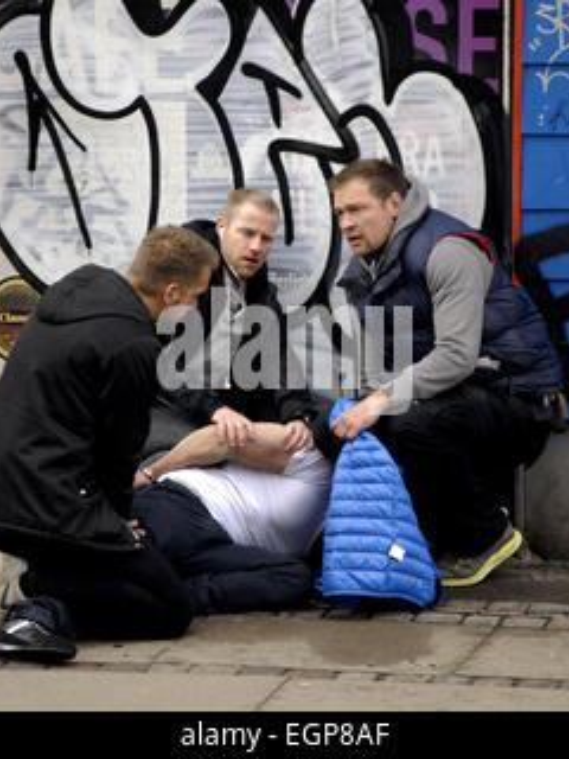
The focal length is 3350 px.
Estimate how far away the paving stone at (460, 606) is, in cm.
1232.0
